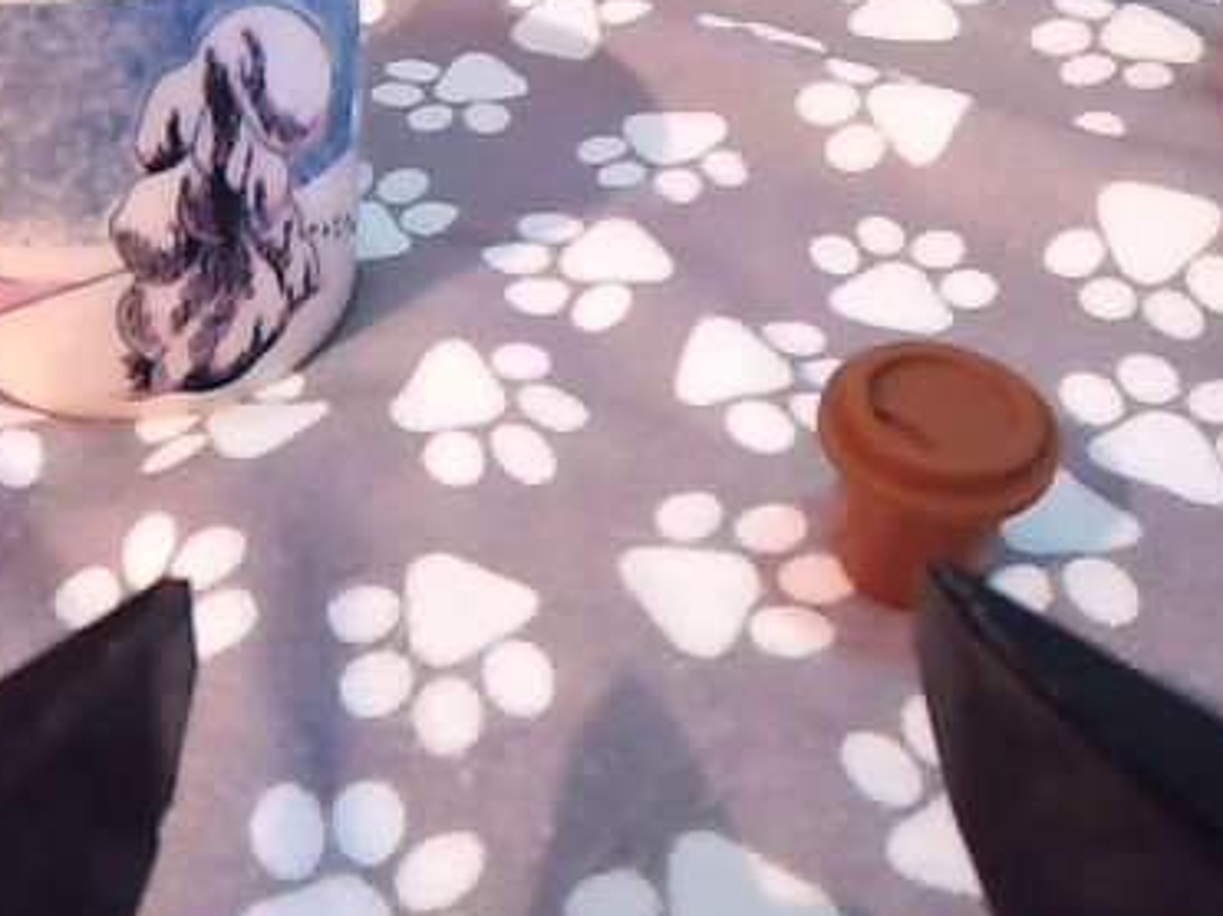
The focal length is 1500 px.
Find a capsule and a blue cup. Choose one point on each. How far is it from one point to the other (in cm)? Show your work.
Capsule: pixel (934, 462), depth ≈ 18.5 cm
Blue cup: pixel (84, 74), depth ≈ 18.9 cm
Gap across the image ≈ 11.6 cm
Depth gap = 18.9 - 18.5 = 0.4 cm
Straight-line distance = √(gap across the image² + depth gap²) = √(11.6² + 0.4²) = 11.6 cm
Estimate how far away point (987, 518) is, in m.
0.19
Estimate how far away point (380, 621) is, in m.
0.20
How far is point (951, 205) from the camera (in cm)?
27.3
